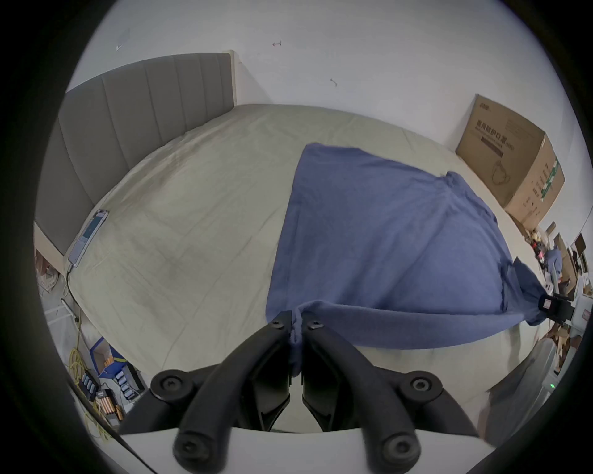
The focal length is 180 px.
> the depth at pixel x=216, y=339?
Roughly 14.2 centimeters from the viewpoint.
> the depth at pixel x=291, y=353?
Roughly 8.4 centimeters from the viewpoint.
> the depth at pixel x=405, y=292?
Roughly 18.4 centimeters from the viewpoint.
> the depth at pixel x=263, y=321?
Roughly 16.0 centimeters from the viewpoint.
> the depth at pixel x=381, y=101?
Roughly 73.1 centimeters from the viewpoint.
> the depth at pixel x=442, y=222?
Roughly 27.8 centimeters from the viewpoint.
